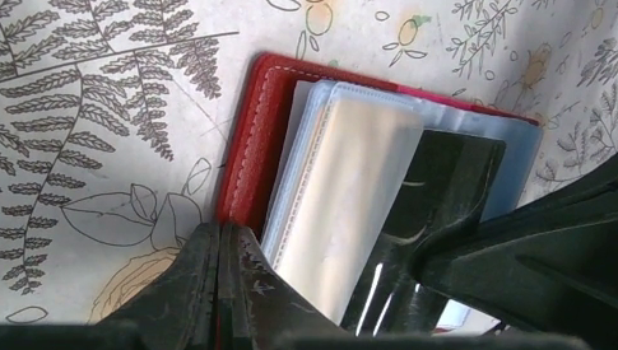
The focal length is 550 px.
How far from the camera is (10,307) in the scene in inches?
4.58

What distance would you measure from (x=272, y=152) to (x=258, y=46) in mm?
29

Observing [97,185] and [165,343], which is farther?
[97,185]

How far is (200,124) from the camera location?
13.4cm

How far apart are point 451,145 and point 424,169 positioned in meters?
0.01

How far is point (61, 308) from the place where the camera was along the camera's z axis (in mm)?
126

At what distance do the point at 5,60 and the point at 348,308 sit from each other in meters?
0.14

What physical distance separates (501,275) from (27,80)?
6.90 inches

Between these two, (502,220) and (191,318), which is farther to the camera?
(502,220)

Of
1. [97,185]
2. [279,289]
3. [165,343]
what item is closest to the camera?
[165,343]

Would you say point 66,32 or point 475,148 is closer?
point 66,32

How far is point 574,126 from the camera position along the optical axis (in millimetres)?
291

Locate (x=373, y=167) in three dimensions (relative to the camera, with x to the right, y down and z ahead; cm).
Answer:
(1.9, -0.2, 17.5)

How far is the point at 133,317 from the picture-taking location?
79 millimetres

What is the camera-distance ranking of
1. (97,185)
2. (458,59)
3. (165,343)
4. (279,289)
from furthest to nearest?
(458,59), (97,185), (279,289), (165,343)

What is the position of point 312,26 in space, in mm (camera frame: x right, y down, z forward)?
(1, -40, 148)

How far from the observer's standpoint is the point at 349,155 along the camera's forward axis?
16.4 centimetres

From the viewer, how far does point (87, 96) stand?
11.1cm

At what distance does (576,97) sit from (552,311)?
0.382ft

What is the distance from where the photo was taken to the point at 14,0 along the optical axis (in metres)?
0.09

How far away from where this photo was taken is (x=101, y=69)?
0.364 feet

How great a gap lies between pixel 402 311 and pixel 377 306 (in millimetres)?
15

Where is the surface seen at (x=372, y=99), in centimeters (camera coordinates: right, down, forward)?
(1.8, -2.2, 16.2)
